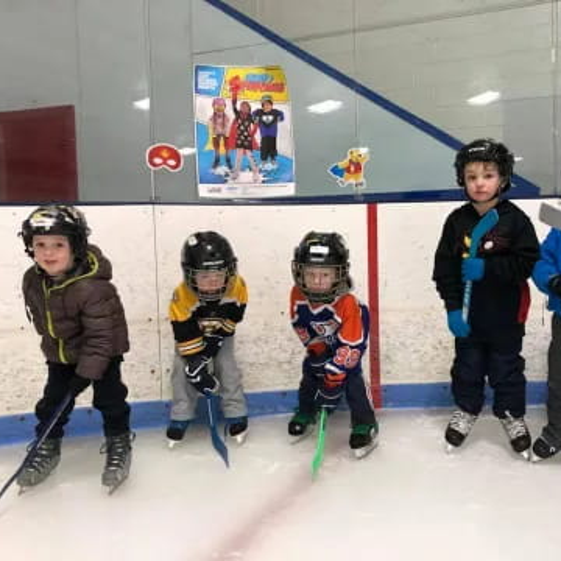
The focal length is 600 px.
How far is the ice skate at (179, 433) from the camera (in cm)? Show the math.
Edges: (172, 420), (172, 447)
Real size ~ 10.2 cm
Size in the image = 447 - 420 = 27 px
Distance from the camera = focal length * real size / size in the image = 600 * 10.2 / 27 = 226.7 cm
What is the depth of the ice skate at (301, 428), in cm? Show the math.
Edges: (312, 413), (292, 442)
Real size ~ 13.8 cm
Size in the image = sqrt((312 - 292)**2 + (442 - 413)**2) = 35 px
Distance from the camera = focal length * real size / size in the image = 600 * 13.8 / 35 = 236.6 cm
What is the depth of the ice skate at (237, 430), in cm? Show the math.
Edges: (239, 417), (239, 444)
Real size ~ 10.2 cm
Size in the image = 444 - 417 = 27 px
Distance from the camera = focal length * real size / size in the image = 600 * 10.2 / 27 = 226.7 cm
